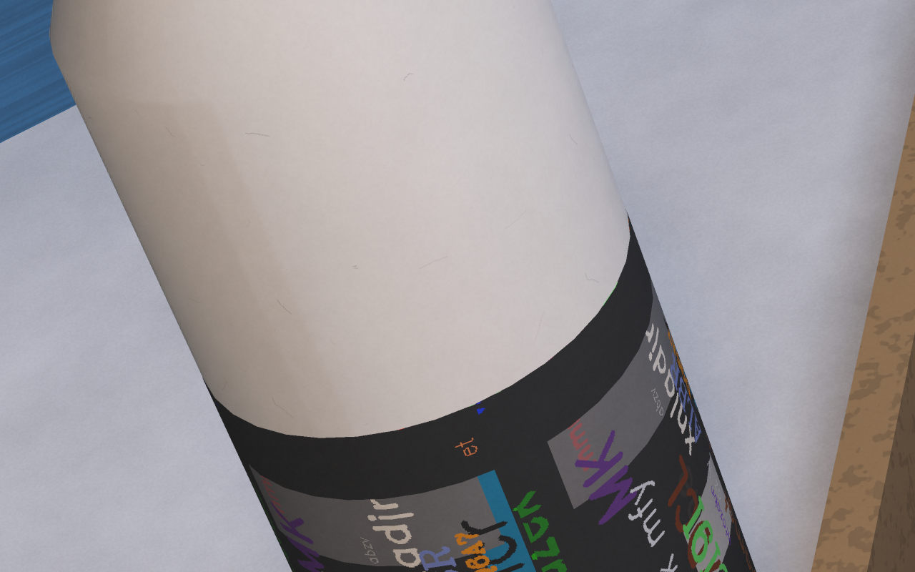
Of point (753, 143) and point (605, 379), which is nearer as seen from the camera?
point (605, 379)

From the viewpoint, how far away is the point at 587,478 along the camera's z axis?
0.65 m

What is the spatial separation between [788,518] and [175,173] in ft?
0.85

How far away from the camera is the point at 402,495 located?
0.64m

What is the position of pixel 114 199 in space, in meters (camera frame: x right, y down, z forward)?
(-0.103, -0.026, 1.028)

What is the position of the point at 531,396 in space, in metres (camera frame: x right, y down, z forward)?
(0.014, 0.020, 0.632)

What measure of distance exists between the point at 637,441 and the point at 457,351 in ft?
0.17

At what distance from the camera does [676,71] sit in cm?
98.6

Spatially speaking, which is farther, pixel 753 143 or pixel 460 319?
pixel 753 143

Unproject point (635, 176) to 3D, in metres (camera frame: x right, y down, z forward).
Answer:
(0.049, -0.030, 0.951)

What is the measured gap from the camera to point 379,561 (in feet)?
2.14

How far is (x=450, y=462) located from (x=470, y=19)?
8.7 centimetres

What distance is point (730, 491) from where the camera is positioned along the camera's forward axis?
83.1 centimetres

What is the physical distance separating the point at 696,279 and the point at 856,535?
0.22m

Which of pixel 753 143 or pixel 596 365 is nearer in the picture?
pixel 596 365

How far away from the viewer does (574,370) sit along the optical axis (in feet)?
2.09

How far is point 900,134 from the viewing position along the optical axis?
3.040ft

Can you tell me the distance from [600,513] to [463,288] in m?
0.06

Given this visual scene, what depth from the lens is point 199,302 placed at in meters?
0.63

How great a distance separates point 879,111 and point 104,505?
0.775 feet

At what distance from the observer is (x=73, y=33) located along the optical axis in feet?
1.99
